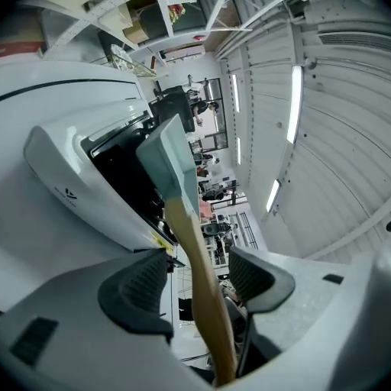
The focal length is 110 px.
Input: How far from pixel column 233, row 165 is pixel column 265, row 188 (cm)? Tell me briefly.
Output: 170 cm
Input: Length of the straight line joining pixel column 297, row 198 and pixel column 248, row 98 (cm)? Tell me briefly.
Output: About 318 cm apart.
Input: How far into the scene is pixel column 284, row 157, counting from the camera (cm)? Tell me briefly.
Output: Roughly 199 cm.
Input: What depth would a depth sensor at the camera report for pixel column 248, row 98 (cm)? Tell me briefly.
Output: Maybe 267 cm.
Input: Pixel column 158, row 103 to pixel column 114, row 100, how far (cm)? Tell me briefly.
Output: Looks like 129 cm.
